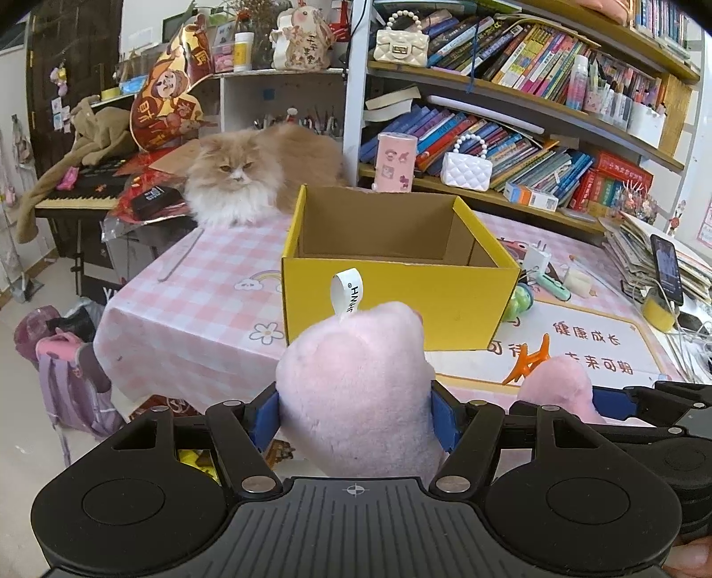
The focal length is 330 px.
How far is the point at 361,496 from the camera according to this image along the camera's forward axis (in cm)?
5.6

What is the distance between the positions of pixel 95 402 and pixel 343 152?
1113 mm

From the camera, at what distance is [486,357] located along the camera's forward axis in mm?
378

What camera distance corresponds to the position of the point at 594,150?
0.706m

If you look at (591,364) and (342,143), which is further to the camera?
(342,143)

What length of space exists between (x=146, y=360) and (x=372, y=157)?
2.379 ft

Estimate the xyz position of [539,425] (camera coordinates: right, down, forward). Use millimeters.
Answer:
(52, 34, 81)

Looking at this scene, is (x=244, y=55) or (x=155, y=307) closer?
(x=155, y=307)

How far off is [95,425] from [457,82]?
154.7cm

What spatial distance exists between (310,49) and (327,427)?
84.2 cm

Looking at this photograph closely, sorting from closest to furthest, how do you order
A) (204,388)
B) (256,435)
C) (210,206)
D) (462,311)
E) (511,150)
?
(256,435) < (462,311) < (204,388) < (210,206) < (511,150)

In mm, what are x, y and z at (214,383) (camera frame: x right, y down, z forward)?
(-189, 102, 404)

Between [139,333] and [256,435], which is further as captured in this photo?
[139,333]

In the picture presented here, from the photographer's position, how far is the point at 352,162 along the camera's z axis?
77.7cm

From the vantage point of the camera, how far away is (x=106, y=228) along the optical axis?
0.599 meters

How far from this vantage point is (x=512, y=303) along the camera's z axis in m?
0.406

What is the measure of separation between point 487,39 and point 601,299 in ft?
2.165

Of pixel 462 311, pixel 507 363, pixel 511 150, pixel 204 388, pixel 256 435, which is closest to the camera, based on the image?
pixel 256 435

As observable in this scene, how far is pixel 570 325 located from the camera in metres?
0.441

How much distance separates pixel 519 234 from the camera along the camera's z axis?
0.696 metres

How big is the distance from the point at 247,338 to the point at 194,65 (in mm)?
874

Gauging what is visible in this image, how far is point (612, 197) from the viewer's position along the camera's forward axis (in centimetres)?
75.8

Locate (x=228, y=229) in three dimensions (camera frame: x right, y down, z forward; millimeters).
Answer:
(-244, -146, 581)
